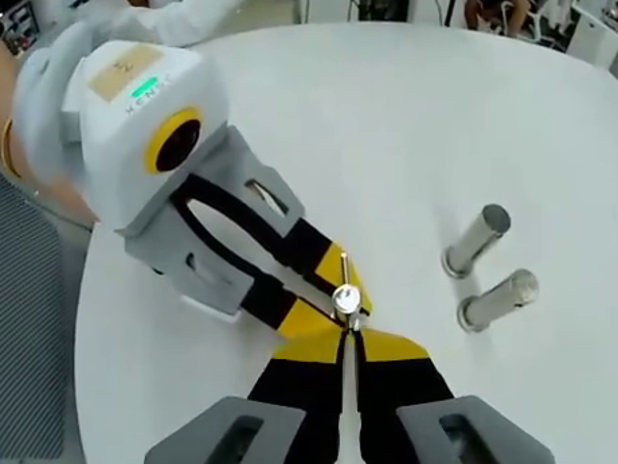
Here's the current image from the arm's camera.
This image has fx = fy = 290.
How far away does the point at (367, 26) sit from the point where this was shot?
Approx. 39 centimeters
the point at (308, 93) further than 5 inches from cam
Yes
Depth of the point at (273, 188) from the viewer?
Approx. 14 centimeters
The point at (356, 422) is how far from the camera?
Approx. 14 centimeters
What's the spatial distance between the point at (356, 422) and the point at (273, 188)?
Approx. 15 centimeters
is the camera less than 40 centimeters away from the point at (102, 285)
Yes
